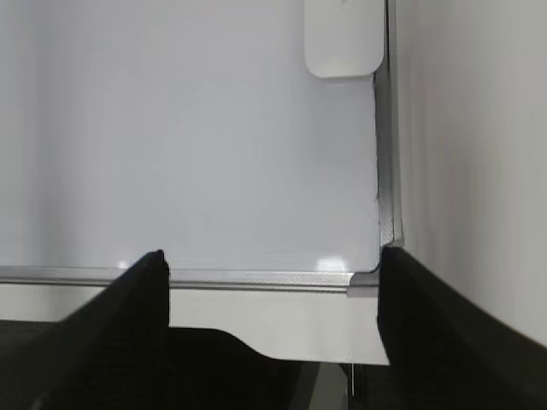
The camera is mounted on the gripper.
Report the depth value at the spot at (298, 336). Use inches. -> 15.1
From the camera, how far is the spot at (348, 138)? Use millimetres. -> 370
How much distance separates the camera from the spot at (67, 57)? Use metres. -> 0.427
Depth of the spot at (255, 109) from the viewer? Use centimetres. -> 38.8
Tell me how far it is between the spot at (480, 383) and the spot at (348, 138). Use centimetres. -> 31.6
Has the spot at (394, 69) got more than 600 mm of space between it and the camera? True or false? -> false
